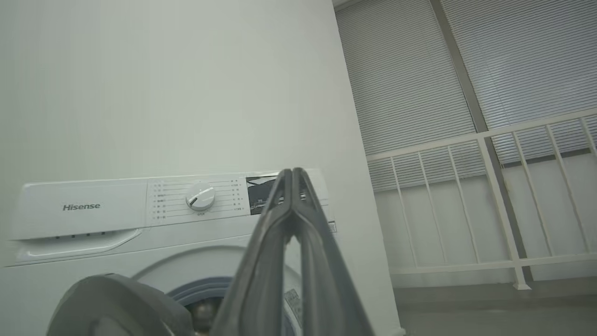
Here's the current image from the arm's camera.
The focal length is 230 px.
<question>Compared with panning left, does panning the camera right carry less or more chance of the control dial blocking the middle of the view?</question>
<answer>less</answer>
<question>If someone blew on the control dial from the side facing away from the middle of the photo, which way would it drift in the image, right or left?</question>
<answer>right</answer>
